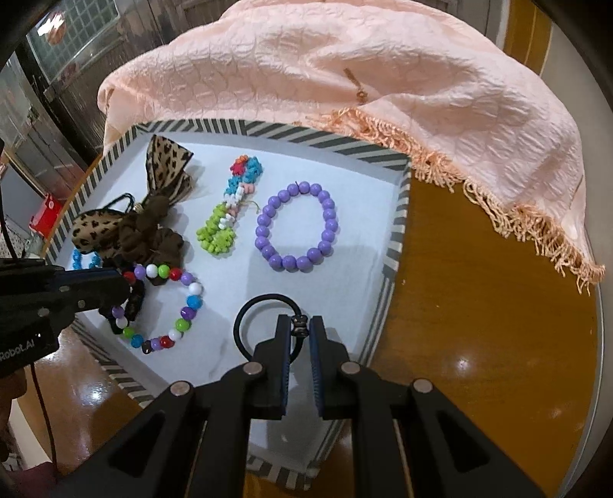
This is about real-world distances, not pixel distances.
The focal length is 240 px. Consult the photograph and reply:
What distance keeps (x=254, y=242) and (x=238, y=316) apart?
56mm

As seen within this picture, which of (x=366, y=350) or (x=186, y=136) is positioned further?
(x=186, y=136)

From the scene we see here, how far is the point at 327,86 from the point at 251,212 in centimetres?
17.3

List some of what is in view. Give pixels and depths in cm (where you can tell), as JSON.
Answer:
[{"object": "thin black hair-tie ring", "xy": [264, 302]}, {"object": "round brown wooden table", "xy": [478, 306], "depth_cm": 13.7}]

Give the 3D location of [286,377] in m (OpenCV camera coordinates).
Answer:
(-0.004, 0.042, 0.078)

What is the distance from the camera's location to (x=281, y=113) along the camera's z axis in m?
0.242

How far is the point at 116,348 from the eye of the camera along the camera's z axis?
142 mm

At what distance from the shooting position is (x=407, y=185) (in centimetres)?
13.9

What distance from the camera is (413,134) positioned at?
7.73 inches

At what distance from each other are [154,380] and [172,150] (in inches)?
7.82

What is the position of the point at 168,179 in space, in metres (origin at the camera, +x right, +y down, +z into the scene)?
(-0.119, -0.077, 0.187)

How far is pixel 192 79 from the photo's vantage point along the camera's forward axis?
0.686 feet

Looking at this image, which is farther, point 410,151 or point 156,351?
point 410,151

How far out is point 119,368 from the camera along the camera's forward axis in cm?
11.8

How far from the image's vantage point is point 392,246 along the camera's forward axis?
0.133m

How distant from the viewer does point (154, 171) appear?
170mm

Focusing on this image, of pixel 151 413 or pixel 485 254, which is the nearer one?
pixel 151 413

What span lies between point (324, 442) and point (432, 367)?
86 millimetres
